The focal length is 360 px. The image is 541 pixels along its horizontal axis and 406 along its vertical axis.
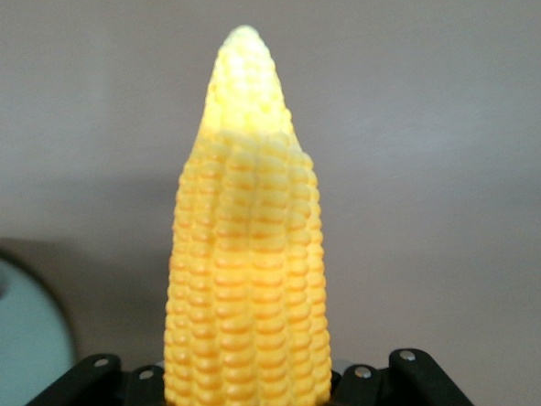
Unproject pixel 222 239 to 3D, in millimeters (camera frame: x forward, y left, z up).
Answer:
(90, 12, -9)

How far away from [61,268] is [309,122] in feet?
1.003

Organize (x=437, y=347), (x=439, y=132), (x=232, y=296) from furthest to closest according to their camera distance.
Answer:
(x=437, y=347) → (x=439, y=132) → (x=232, y=296)

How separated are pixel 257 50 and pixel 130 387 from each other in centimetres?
10.7

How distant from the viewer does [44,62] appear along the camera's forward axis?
1.171 ft

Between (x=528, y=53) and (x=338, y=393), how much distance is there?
0.378 meters

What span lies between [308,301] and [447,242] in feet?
1.031

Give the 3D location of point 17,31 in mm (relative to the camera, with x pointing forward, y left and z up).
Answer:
(355, 247, 168)

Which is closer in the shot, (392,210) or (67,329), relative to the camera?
(392,210)

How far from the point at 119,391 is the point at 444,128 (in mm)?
347

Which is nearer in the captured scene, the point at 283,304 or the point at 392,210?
the point at 283,304

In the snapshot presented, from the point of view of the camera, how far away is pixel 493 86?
1.099ft

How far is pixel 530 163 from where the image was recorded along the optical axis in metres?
0.342

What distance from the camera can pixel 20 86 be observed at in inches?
14.23

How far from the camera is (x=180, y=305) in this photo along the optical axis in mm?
92

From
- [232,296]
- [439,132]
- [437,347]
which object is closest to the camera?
[232,296]

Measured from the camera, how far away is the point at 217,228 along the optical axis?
0.091 meters

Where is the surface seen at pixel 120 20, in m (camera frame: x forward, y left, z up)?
(0.347, 0.145, 0.177)

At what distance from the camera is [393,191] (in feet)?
1.160

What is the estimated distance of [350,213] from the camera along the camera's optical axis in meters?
0.359

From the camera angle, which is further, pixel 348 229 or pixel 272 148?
pixel 348 229

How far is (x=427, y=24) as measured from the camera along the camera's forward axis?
1.088ft

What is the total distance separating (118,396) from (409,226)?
0.317m
